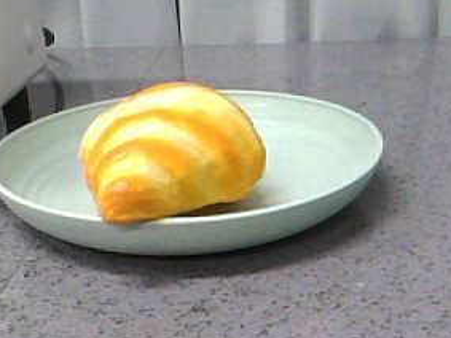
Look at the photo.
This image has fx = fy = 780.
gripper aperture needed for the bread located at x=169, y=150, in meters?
About 0.078 m across.
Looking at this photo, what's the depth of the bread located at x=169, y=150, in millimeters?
About 315 mm.
